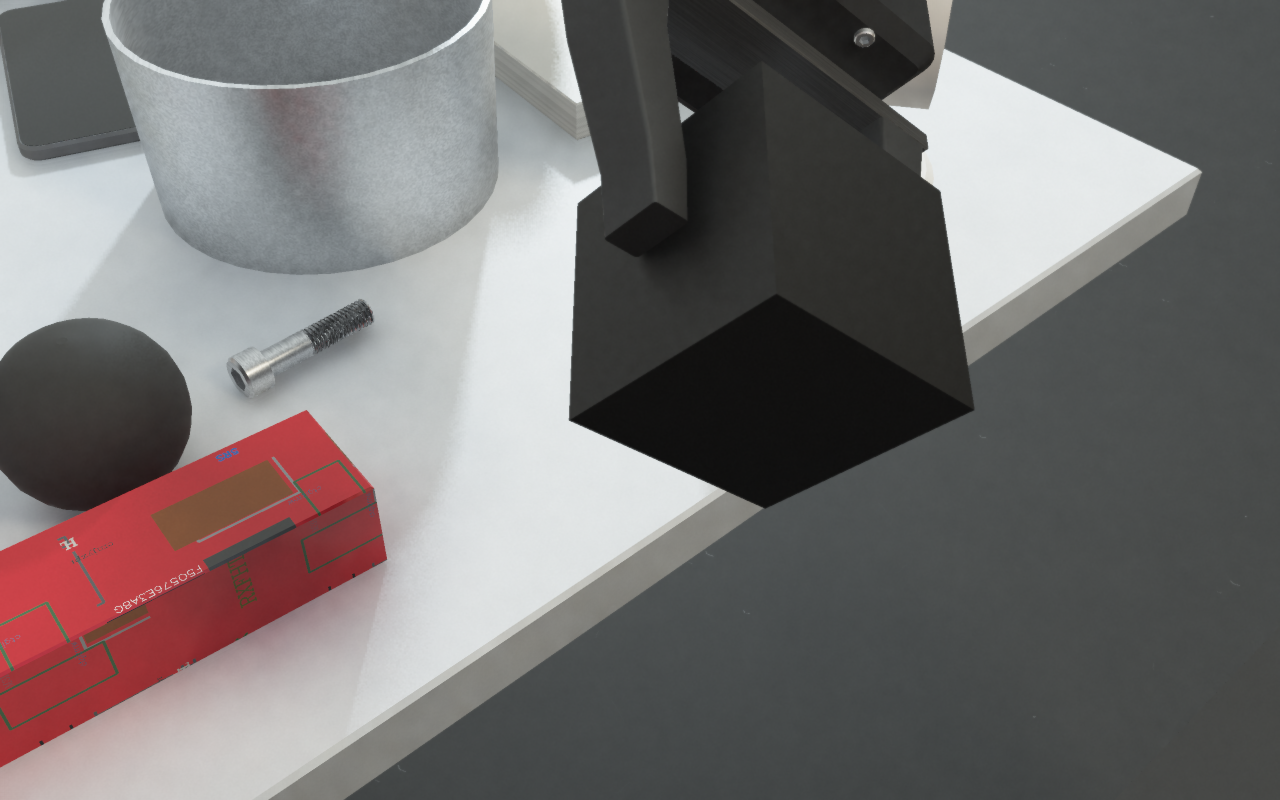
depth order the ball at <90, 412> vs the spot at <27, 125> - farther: the spot at <27, 125>
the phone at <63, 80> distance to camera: 69.0 centimetres
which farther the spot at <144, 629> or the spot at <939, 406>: the spot at <144, 629>
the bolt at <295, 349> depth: 52.7 centimetres
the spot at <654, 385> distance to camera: 25.1 centimetres
